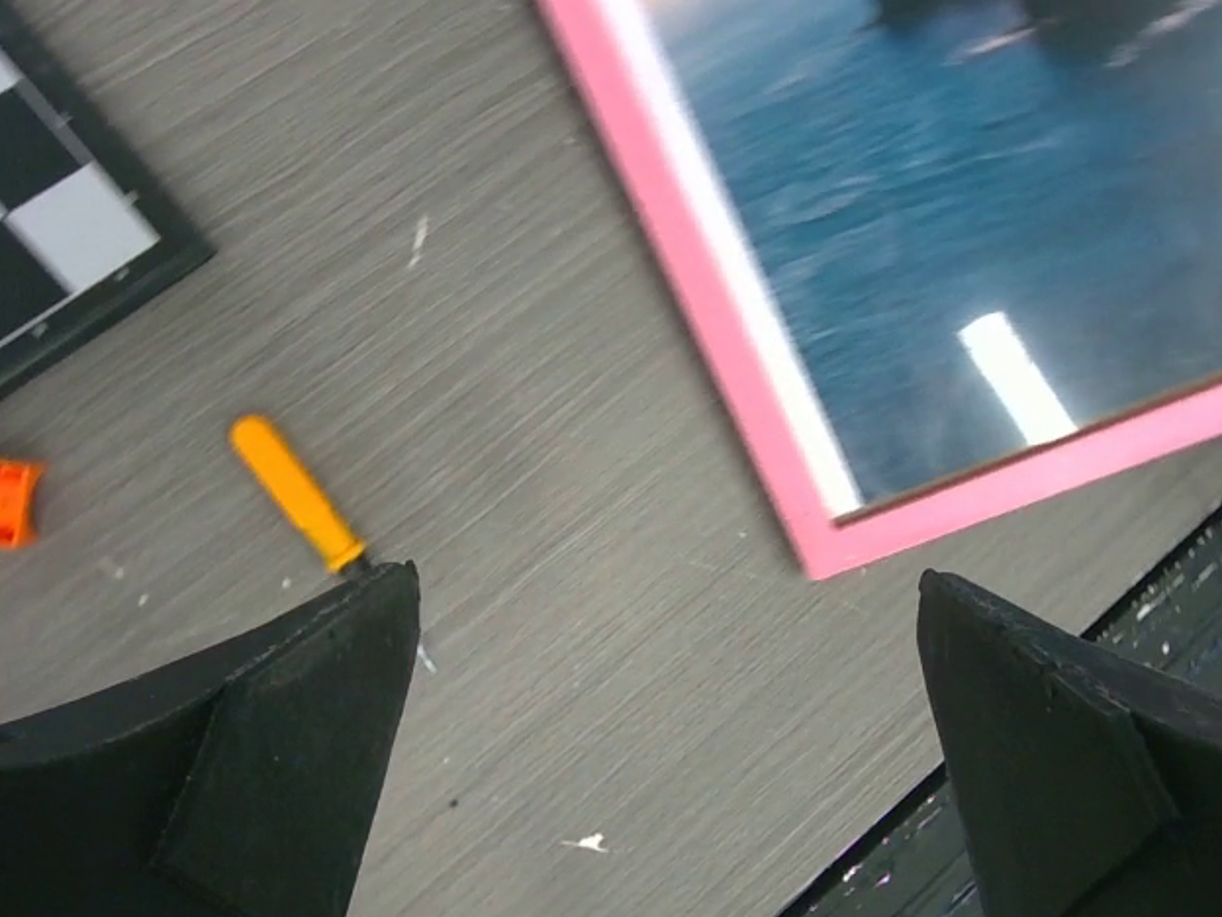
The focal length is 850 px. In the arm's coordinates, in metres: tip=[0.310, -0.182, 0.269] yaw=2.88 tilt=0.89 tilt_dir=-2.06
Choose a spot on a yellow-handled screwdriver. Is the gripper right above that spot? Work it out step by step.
Yellow-handled screwdriver: pixel (267, 455)
Where the gripper would land: (525, 507)
Gap right in the picture: about -0.107 m
Gap up in the picture: about 0.023 m
Picture right, in the arm's axes = (cos(yaw), sin(yaw)) = (cos(2.88), sin(2.88)) = (-0.966, 0.259)
Picture up, in the arm's axes = (-sin(yaw), cos(yaw)) = (-0.259, -0.966)
Move = gap right * picture right + gap up * picture up = -0.107 * (-0.966, 0.259) + 0.023 * (-0.259, -0.966) = (0.097, -0.050) m
Goal = tip + move = (0.310, -0.182) + (0.097, -0.050) = (0.407, -0.232) m
Length of the move = sqrt(0.097^2 + (-0.050)^2) = 0.109 m
Lined up (within 0.02 m)? 0.109 >= 0.02, so no
